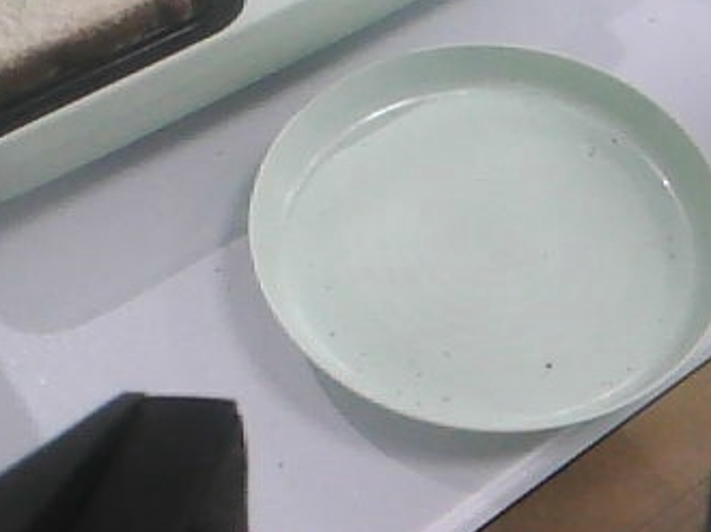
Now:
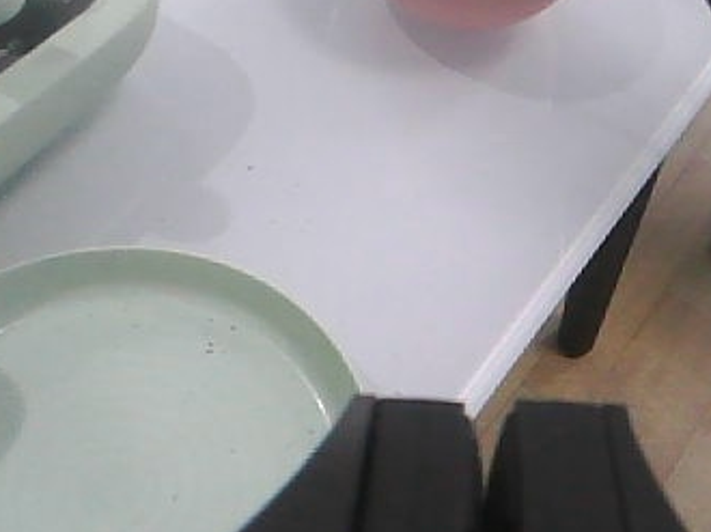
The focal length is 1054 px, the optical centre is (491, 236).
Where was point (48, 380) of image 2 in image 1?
[456, 143]
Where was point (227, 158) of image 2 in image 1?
[632, 9]
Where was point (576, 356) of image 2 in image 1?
out of view
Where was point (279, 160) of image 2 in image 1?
[677, 19]
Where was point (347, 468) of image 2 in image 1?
on the gripper
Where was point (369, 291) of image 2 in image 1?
out of view
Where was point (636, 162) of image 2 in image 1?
out of view
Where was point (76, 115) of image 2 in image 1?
out of view
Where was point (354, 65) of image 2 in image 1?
out of view
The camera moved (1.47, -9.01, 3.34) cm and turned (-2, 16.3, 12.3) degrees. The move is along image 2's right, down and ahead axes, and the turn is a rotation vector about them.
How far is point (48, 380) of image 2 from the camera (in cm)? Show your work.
Match in image 1: (456, 143)
Lens distortion: small
Without the rotation = (456, 143) rotated by (2, -16.3, -12.3) degrees = (121, 143)
Disparity in y = 143 − 380 = -237 px
Pixels from centre = 143 − 236 = -93 px
Depth = (focal length × move down − pixels from centre × move ahead) / disparity = (1054 × (-9.01) − (-93) × 3.34) / (-237) = (-9496.54 − (-310.62)) / (-237) = -9185.92 / (-237) = 38.8 cm
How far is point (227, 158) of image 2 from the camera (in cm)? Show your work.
Match in image 1: (632, 9)
Lens distortion: small
Without the rotation = (632, 9) rotated by (2, -16.3, -12.3) degrees = (275, -25)
Disparity in y = -25 − 158 = -183 px
Pixels from centre = -25 − 236 = -261 px
Depth = (focal length × move down − pixels from centre × move ahead) / disparity = (1054 × (-9.01) − (-261) × 3.34) / (-183) = (-9496.54 − (-871.74)) / (-183) = -8624.8 / (-183) = 47.1 cm
